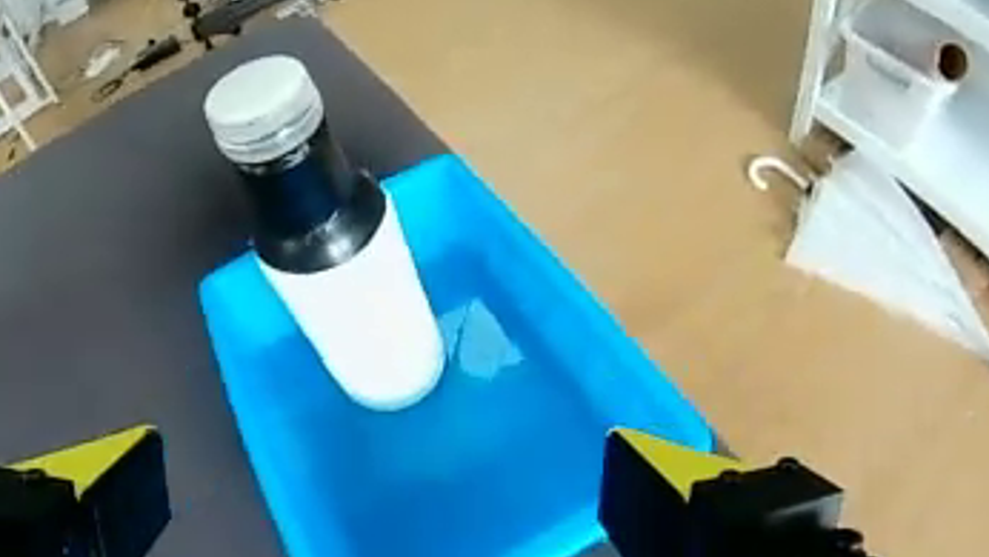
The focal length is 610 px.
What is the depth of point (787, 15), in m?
1.69
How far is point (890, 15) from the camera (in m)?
1.01
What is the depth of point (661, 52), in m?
1.71
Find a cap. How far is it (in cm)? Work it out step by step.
Pixel: (261, 109)
Endpoints: (212, 135), (312, 85)
Span in pixels = sqrt((312 - 212)^2 + (135 - 85)^2) = 112 px
Physical span: about 3.9 cm
Depth = focal length * physical span / span in pixels = 610 * 3.9 / 112 = 21.2 cm
